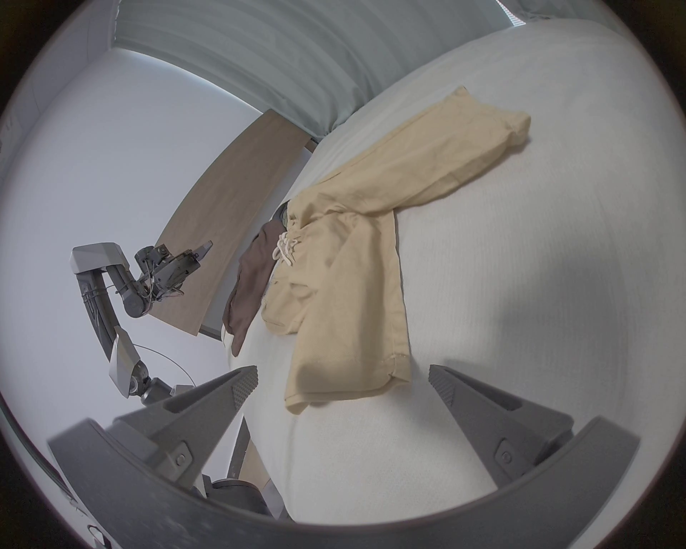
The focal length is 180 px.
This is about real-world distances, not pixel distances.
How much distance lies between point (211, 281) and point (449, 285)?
3.338 feet

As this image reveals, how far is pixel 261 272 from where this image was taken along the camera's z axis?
48.1cm

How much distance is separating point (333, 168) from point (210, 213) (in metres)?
0.748

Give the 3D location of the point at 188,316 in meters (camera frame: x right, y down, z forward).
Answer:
(-0.761, 0.206, 0.743)

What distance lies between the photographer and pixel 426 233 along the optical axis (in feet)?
0.532

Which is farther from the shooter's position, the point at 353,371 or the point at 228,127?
the point at 228,127

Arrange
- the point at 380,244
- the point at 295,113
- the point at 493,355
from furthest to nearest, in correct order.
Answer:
the point at 295,113
the point at 380,244
the point at 493,355

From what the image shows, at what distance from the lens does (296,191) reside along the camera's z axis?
783mm

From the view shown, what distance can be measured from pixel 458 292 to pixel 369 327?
0.071m

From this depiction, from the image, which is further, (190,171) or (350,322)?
(190,171)

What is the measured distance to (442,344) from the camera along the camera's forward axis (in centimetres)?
11.0

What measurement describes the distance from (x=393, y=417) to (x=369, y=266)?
4.90 inches

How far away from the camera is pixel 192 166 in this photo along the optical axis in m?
0.801

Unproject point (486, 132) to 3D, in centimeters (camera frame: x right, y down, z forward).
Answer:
(13.0, -12.8, 11.2)

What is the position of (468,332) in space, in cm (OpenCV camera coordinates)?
(8.0, 3.6, 10.1)

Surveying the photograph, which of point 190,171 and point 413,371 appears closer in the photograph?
point 413,371

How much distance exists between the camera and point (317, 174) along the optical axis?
63.0 centimetres

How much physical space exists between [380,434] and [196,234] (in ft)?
3.561

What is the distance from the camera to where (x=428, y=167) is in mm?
157

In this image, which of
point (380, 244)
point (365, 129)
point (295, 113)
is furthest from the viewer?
point (295, 113)

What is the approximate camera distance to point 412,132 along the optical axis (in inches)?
9.96

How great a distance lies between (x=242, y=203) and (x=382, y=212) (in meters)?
0.993

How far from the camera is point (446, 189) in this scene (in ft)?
0.516
